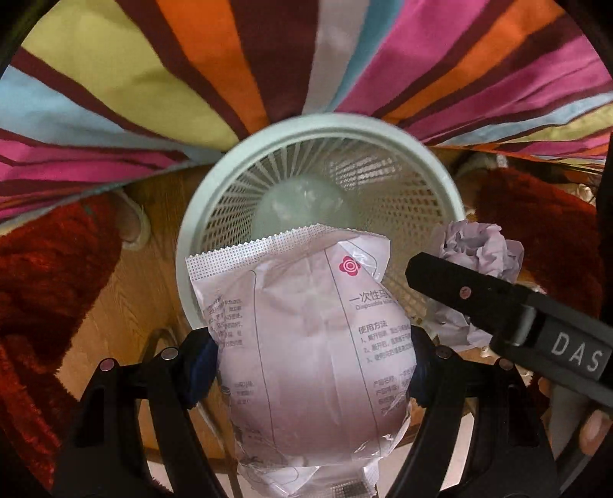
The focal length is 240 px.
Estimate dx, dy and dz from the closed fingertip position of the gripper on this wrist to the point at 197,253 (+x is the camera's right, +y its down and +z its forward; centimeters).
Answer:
(-7.9, -3.2, 3.0)

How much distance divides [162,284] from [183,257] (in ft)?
1.01

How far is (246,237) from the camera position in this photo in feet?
1.04

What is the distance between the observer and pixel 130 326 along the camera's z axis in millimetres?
398

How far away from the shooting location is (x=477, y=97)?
8.0 centimetres

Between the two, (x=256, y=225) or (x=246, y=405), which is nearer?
(x=246, y=405)

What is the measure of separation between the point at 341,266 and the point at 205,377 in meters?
0.07

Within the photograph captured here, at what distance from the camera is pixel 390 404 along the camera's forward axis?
0.06m

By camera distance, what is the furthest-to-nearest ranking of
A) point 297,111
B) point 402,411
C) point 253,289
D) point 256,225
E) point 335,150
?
point 256,225, point 335,150, point 297,111, point 253,289, point 402,411

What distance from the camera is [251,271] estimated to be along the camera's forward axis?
0.315ft

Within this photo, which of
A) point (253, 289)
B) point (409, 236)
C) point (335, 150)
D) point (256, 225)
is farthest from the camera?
point (256, 225)

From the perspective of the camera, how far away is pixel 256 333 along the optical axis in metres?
0.08

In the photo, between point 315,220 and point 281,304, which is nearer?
point 281,304

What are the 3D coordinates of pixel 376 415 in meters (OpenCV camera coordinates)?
(0.023, 0.055, 0.061)

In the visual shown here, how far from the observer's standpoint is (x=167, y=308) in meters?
0.40

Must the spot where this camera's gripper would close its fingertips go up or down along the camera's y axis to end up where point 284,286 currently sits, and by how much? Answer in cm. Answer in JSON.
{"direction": "up", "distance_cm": 2.1}

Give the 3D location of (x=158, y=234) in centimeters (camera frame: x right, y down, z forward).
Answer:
(-26.2, -2.6, 36.0)

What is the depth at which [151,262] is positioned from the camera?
1.218 feet

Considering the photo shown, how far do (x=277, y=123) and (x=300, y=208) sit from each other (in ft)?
0.69

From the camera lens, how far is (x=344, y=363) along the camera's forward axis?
0.228 feet

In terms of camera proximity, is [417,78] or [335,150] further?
[335,150]

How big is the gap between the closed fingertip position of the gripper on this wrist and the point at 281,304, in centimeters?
5.1

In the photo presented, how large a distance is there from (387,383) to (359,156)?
187 mm

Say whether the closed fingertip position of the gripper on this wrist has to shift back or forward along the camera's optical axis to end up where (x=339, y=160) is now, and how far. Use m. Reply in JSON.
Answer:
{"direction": "forward", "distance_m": 0.100}

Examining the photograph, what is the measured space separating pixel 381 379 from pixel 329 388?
0.70 inches

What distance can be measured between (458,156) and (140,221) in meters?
0.61

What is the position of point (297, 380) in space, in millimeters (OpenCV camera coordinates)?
(-3, 42, 67)
